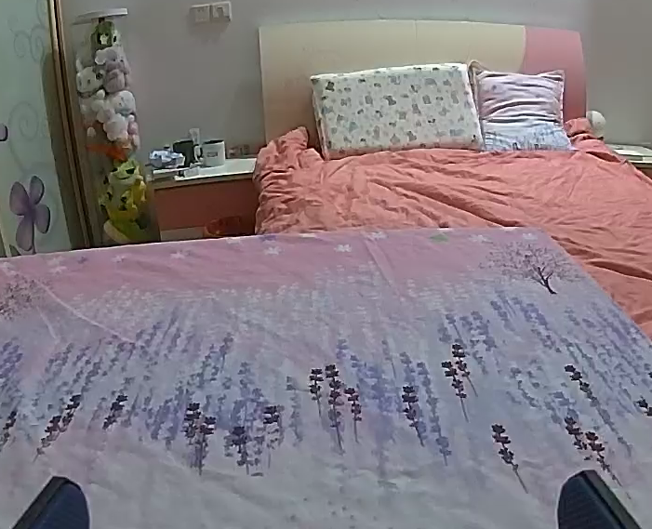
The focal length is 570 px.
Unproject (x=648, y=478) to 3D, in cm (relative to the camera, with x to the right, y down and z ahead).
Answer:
(18.9, 12.0, 27.8)

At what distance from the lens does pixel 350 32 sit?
7.390 ft

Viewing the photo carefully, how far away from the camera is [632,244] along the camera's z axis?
1.324 metres

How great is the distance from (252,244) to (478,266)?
0.831ft

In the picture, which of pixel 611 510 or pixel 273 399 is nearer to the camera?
pixel 611 510

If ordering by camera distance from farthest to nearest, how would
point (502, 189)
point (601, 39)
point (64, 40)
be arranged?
1. point (601, 39)
2. point (64, 40)
3. point (502, 189)

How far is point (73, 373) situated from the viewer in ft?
1.345

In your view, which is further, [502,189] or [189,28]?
[189,28]

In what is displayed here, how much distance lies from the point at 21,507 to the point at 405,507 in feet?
0.719

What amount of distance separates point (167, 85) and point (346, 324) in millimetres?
2137

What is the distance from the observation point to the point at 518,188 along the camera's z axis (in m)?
1.789

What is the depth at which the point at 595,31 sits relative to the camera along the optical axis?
2.384 metres

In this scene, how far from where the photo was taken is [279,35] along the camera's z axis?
7.351 ft

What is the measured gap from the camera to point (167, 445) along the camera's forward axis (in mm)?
330

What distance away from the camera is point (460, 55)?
7.571 ft

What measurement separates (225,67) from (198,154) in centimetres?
40.1

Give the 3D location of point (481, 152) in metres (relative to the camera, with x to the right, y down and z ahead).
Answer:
(0.613, -0.456, 2.194)

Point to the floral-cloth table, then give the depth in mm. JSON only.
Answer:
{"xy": [237, 465], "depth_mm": 312}
